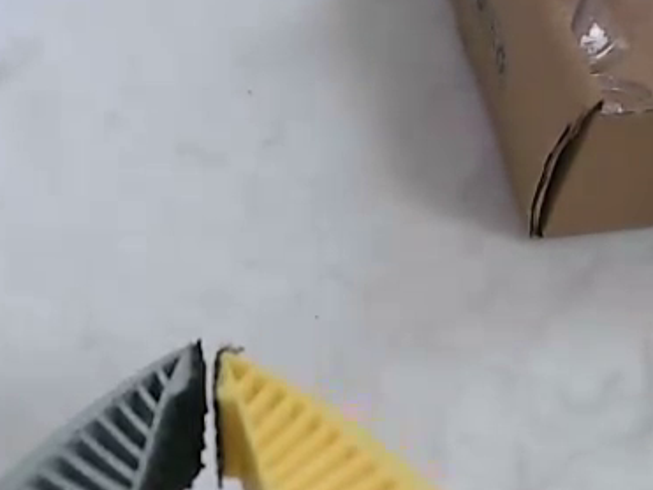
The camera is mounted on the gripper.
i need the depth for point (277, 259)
205mm
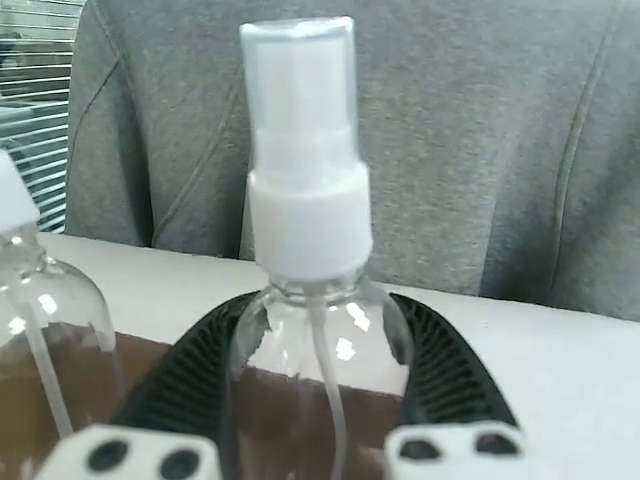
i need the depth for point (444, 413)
83mm
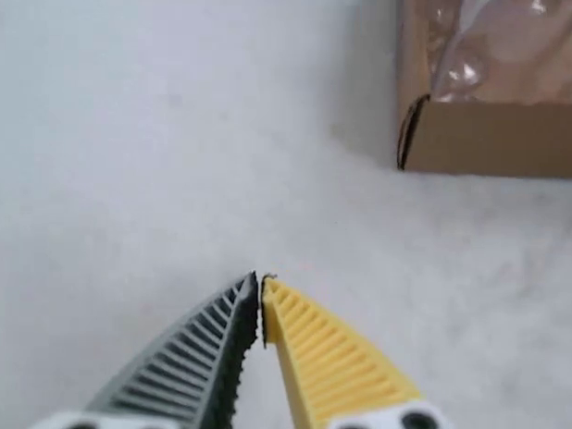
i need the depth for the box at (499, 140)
174mm
